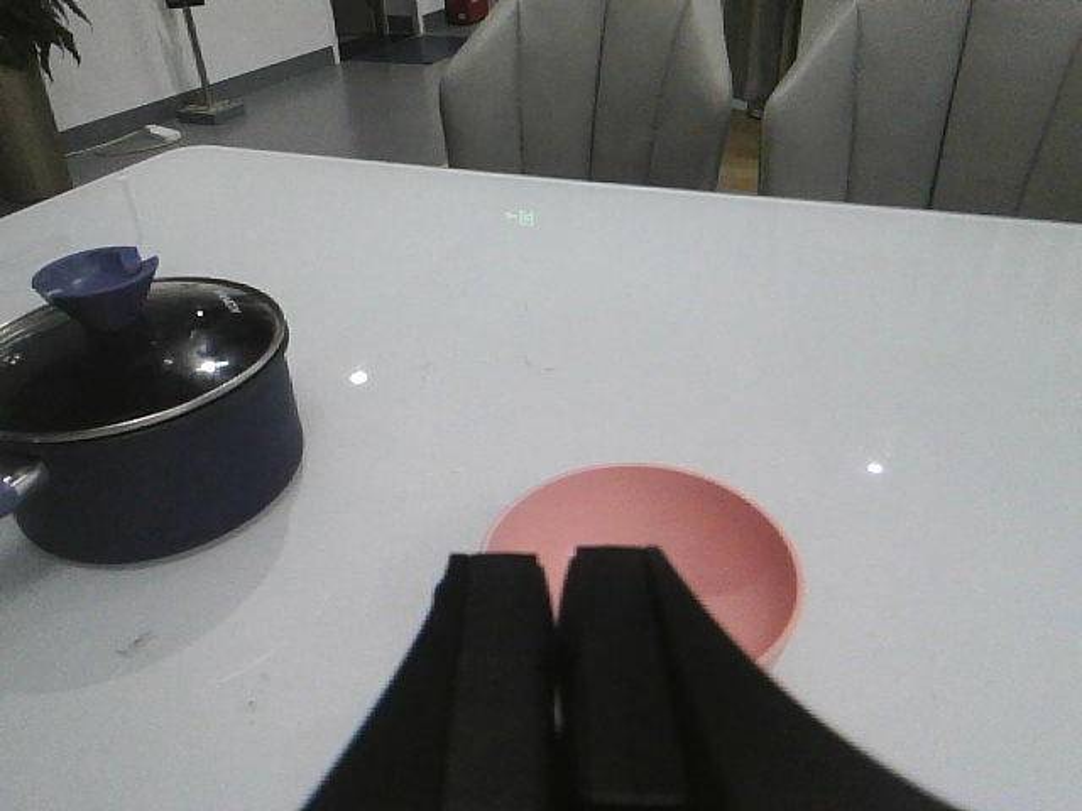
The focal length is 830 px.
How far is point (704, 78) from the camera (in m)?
1.216
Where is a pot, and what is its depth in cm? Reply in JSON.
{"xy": [153, 423], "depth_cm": 39.9}
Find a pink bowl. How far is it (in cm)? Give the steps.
Location: (731, 553)
Endpoints: (511, 506), (801, 590)
Size in the image = √((801 - 511)² + (590 - 506)²) = 302 px
Physical size ≈ 13.0 cm
Depth = focal length · physical size / size in the image = 830 · 13.0 / 302 = 35.7 cm
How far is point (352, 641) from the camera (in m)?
0.396
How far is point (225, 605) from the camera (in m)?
0.418
